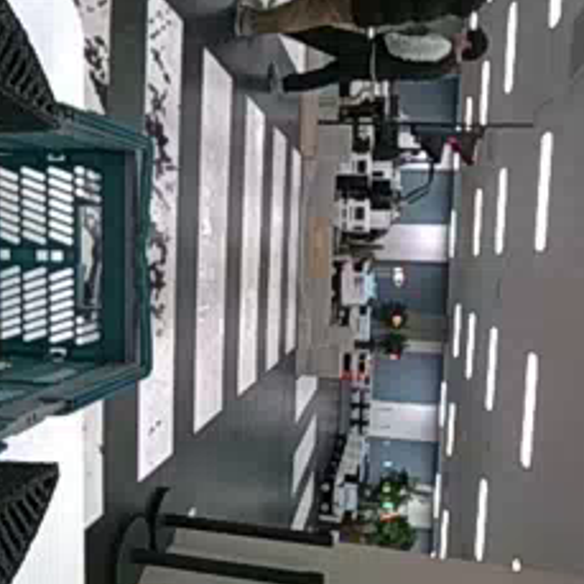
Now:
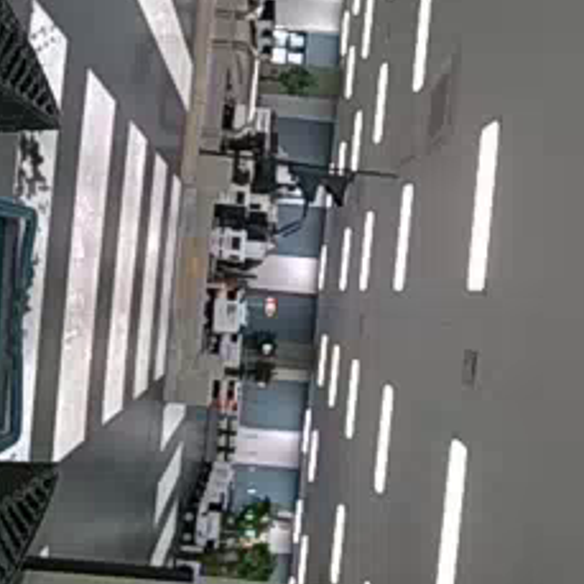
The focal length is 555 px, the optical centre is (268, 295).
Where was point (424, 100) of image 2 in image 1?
[563, 36]
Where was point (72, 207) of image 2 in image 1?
[198, 187]
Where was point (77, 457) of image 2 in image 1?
[217, 426]
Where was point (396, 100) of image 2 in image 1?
[529, 42]
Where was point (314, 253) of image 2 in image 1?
[443, 219]
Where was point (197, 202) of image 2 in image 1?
[318, 175]
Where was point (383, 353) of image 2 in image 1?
[525, 319]
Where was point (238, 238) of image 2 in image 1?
[362, 208]
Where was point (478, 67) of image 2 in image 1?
out of view
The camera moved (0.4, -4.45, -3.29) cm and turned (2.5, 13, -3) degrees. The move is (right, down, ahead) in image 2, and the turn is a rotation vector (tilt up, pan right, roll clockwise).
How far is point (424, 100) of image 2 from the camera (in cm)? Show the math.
In image 1: (563, 36)
Lens distortion: small
Without the rotation = (563, 36) rotated by (-2.5, -13, 3) degrees = (424, 97)
Disparity in y = 97 − 100 = -3 px, too small to triangulate
Depth by eye ≈ 626.0 cm
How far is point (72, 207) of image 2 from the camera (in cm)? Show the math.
In image 1: (198, 187)
Lens distortion: small
Without the rotation = (198, 187) rotated by (-2.5, -13, 3) degrees = (71, 200)
Disparity in y = 200 − 207 = -7 px, too small to triangulate
Depth by eye ≈ 305.2 cm
